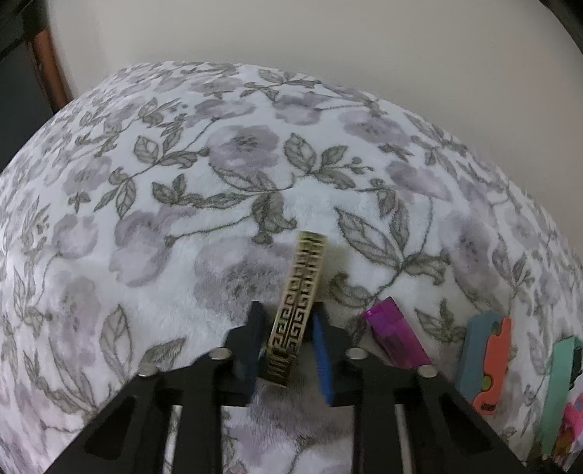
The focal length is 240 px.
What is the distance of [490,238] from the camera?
0.521ft

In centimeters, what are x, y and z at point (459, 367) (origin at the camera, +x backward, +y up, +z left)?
(-10.4, -7.9, -10.6)

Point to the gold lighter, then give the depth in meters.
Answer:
(296, 312), 0.106 meters

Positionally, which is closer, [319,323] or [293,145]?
[319,323]

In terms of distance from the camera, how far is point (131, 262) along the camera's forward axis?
0.419ft

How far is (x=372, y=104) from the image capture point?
9.70 inches

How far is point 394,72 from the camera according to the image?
9.38 inches

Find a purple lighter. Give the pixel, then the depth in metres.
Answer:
(396, 338), 0.109 metres

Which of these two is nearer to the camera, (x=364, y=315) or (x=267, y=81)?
(x=364, y=315)

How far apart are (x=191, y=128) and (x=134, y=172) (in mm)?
70

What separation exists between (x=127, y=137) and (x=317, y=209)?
215 millimetres

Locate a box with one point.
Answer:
[557,385]

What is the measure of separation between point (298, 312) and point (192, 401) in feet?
0.206

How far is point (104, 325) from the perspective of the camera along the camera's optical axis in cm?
10.5

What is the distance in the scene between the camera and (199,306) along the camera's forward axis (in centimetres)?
12.0

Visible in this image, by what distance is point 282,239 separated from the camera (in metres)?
0.145

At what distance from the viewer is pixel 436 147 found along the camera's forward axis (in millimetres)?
218

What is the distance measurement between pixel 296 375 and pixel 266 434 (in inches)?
1.43

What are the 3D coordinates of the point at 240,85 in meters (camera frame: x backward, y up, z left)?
(-0.253, 0.193, 0.063)

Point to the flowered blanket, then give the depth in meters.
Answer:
(169,222), 0.145 meters

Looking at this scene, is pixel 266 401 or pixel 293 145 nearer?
pixel 266 401
